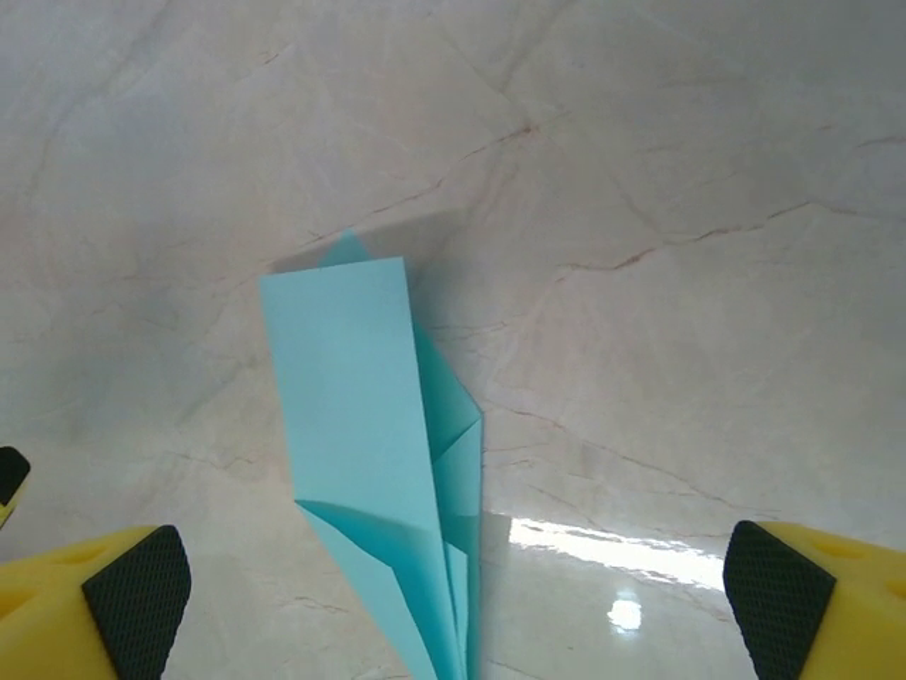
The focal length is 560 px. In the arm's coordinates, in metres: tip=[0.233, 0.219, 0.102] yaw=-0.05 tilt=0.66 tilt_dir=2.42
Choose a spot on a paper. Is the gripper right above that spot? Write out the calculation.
Paper: at (382, 421)
Where the gripper would land: (612, 436)
Gap right in the picture ≈ -0.075 m
Gap up in the picture ≈ 0.001 m
Picture right, in the arm's axes = (cos(yaw), sin(yaw)) = (cos(-0.05), sin(-0.05)) = (0.999, -0.050)
Picture up, in the arm's axes = (-sin(yaw), cos(yaw)) = (0.050, 0.999)
Move = gap right * picture right + gap up * picture up = -0.075 * (0.999, -0.050) + 0.001 * (0.050, 0.999) = (-0.075, 0.005) m
Target = tip + move = (0.233, 0.219) + (-0.075, 0.005) = (0.158, 0.224) m
Length of the move = sqrt((-0.075)^2 + 0.005^2) = 0.075 m
Lined up (within 0.02 m)? 0.075 >= 0.02, so no
